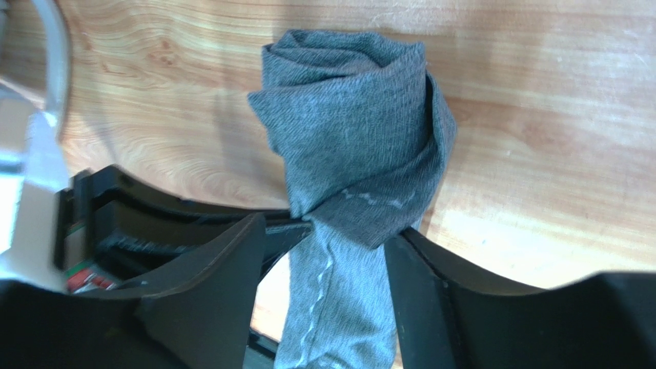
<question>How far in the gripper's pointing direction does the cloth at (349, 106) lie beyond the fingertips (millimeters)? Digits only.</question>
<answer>32</answer>
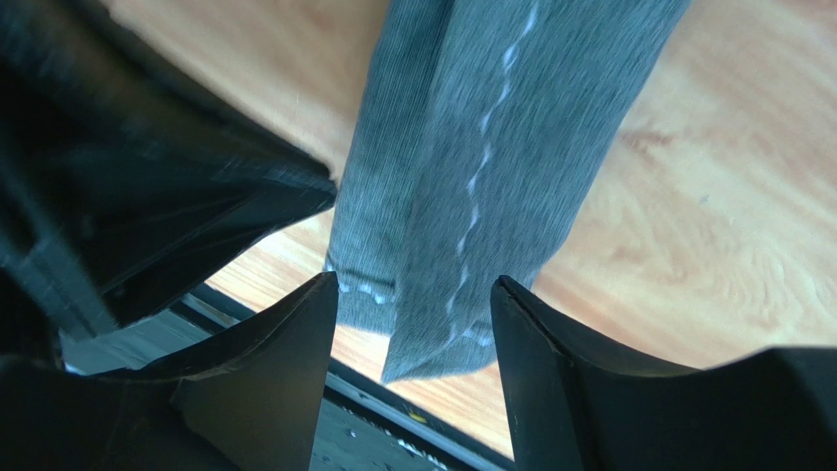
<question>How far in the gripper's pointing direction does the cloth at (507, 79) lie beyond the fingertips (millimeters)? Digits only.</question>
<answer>51</answer>
